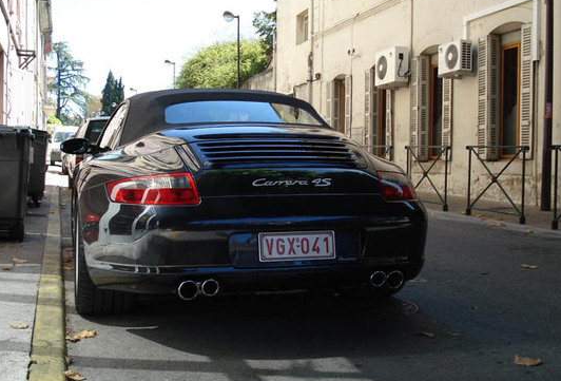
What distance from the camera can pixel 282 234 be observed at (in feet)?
11.7

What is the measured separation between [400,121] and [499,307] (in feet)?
43.5

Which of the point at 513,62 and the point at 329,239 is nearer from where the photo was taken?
the point at 329,239

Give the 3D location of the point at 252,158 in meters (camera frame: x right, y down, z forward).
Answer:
(-0.15, -0.17, 3.73)

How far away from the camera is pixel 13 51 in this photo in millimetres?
18582

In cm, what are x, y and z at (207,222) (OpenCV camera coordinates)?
(-37, 16, 349)

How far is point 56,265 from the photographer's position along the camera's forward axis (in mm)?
5984

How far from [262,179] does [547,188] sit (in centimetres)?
924

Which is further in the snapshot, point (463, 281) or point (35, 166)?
point (35, 166)

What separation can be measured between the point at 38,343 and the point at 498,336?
2.58m

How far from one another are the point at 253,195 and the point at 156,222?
513 millimetres

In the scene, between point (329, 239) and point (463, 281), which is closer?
point (329, 239)

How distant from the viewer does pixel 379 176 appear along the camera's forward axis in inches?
154

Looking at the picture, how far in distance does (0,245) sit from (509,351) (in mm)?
5381

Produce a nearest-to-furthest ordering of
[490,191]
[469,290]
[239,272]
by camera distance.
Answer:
[239,272] → [469,290] → [490,191]

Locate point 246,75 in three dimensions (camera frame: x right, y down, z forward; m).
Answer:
(-2.59, -8.69, 52.06)

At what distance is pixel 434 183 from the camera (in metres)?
15.9

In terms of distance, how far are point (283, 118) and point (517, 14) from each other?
32.0 feet

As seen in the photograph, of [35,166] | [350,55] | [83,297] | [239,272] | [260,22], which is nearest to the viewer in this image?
[239,272]

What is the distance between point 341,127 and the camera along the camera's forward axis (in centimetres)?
2225

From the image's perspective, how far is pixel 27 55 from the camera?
846 inches

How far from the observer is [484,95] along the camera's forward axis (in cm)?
1409

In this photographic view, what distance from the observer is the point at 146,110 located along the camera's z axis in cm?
475
